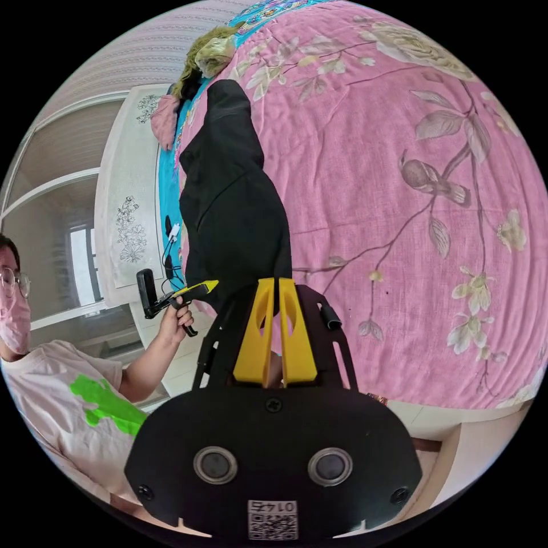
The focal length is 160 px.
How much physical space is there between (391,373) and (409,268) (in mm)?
124

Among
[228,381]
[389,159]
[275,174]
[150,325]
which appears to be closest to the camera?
[228,381]

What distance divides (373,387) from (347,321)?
10.9 centimetres

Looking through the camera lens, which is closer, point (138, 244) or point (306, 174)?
point (306, 174)

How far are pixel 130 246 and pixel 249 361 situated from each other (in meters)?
1.27

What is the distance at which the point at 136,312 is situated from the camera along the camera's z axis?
1.01 m

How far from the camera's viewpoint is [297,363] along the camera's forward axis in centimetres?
6.4

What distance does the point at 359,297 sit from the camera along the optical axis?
0.505 ft

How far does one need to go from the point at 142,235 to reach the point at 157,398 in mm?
1741

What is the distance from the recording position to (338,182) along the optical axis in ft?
0.46

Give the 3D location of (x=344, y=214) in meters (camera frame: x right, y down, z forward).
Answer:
(0.073, -0.066, 0.146)

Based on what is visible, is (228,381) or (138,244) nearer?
(228,381)

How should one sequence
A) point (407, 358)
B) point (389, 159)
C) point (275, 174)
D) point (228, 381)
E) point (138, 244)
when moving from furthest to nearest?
1. point (138, 244)
2. point (275, 174)
3. point (407, 358)
4. point (389, 159)
5. point (228, 381)

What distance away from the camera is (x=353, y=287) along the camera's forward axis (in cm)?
15.7

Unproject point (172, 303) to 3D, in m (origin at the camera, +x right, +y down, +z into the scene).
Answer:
(-0.218, 0.052, 0.310)

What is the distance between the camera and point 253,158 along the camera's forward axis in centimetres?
20.0

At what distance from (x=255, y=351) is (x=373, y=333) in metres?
0.14

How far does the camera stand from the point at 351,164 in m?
0.12

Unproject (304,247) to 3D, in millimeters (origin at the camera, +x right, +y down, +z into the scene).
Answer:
(39, -39, 189)

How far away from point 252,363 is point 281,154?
239 millimetres

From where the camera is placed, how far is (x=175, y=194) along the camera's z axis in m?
0.66

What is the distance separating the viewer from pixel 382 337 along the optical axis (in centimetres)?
14.2

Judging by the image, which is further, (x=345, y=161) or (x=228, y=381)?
(x=345, y=161)
